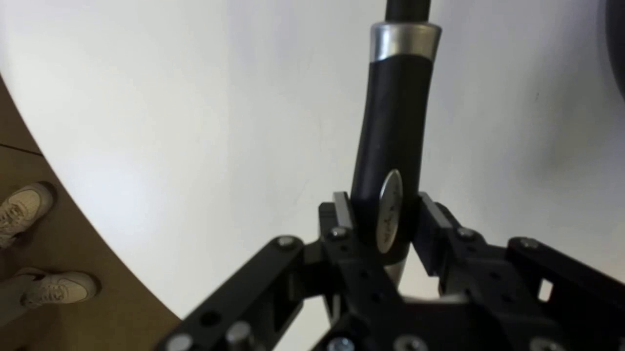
Is it more than 120 mm from the camera to point (346,111)? Reply YES or NO.
YES

Does the gap between the lens and point (65,218) exceed 2000 mm? Reply YES or NO.
NO

How much more depth does point (175,169) have than point (444,260)?
133 mm

Please determine how far apart point (444,260) and point (52,122) are.
283 mm

What is the distance between the camera and point (477,169)?
244 mm

Tell me the distance from the camera to point (141,147).
264 mm

Please tell me the depth of point (52,122) as seen from the camera.
265 mm

